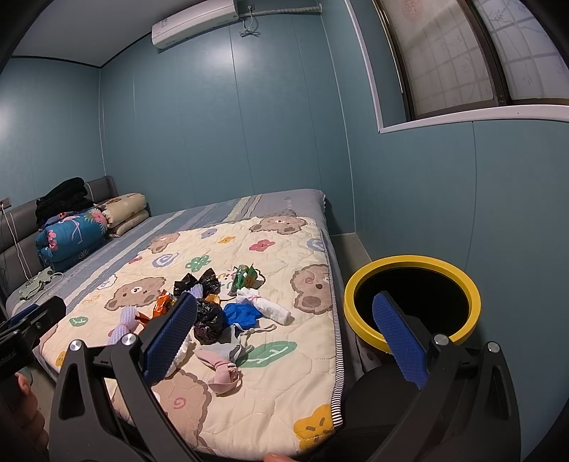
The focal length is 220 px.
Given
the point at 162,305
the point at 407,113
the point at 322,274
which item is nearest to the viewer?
the point at 162,305

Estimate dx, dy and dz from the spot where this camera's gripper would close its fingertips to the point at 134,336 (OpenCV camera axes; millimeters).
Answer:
(-61, 6, -66)

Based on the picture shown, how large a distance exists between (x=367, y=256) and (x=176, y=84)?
235.1cm

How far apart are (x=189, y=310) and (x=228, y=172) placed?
6.352ft

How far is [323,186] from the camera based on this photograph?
1872 millimetres

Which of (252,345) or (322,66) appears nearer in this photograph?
(252,345)

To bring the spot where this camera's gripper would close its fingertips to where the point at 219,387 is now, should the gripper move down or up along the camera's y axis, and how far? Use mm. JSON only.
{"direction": "down", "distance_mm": 182}

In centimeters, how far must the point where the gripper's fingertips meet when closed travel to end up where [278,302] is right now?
33.3

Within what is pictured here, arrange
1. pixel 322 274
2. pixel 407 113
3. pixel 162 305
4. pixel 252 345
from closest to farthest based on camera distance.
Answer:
1. pixel 252 345
2. pixel 162 305
3. pixel 322 274
4. pixel 407 113

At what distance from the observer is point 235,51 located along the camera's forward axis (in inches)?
57.83

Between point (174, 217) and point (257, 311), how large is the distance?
1.64 m

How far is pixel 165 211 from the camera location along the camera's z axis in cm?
207.1

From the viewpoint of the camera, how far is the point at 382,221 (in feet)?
3.82

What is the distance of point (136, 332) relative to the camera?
38.9 cm

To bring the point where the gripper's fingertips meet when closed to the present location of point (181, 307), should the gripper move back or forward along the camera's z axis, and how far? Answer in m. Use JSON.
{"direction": "back", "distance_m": 0.035}

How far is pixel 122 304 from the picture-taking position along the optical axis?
1.655 feet

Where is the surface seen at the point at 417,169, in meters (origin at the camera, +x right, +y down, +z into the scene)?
(0.463, -0.215, 0.648)

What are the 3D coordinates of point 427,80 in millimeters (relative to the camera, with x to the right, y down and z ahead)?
(599, -636, 609)

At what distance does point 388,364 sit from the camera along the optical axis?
0.24 meters

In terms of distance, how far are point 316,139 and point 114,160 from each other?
229.6cm

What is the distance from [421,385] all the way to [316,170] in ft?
6.15

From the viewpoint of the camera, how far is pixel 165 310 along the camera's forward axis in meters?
0.41

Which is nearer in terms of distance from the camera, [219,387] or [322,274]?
[219,387]

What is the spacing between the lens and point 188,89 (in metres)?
1.62

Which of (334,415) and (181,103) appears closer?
(334,415)

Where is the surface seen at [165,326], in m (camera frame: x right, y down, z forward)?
(-0.053, 0.042, 0.079)

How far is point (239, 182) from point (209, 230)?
105.4 centimetres
